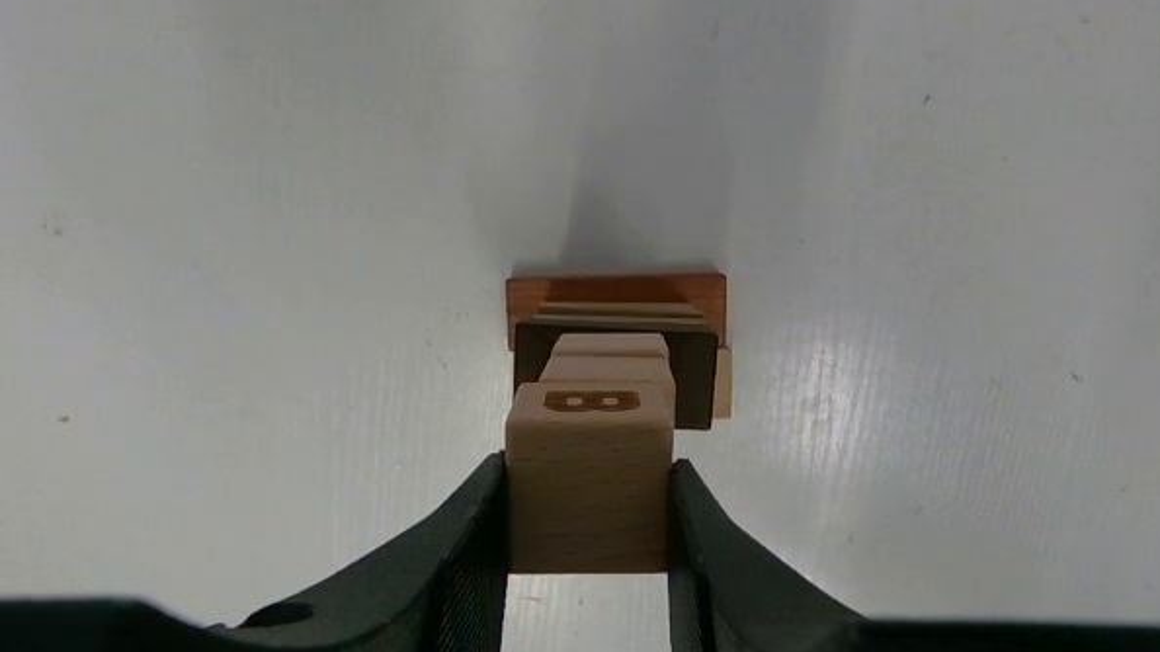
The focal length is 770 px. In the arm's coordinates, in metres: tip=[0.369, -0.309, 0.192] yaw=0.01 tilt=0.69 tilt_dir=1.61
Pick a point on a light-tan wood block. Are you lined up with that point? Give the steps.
Light-tan wood block: at (588, 453)
Going straight down, the gripper lands at: (591, 470)
Error right in the image ~ 0.000 m
Error up in the image ~ 0.006 m
Image right, in the arm's axes = (cos(yaw), sin(yaw)) = (cos(0.01), sin(0.01)) = (1.000, 0.010)
Image up, in the arm's axes = (-sin(yaw), cos(yaw)) = (-0.010, 1.000)
Move = error right * image right + error up * image up = 0.000 * (1.000, 0.010) + 0.006 * (-0.010, 1.000) = (0.000, 0.006) m
Goal = tip + move = (0.369, -0.309) + (0.000, 0.006) = (0.369, -0.303) m
Distance to move = sqrt(0.000**2 + 0.006**2) = 0.006 m
Lined up (within 0.02 m)? 0.006 < 0.02, so yes
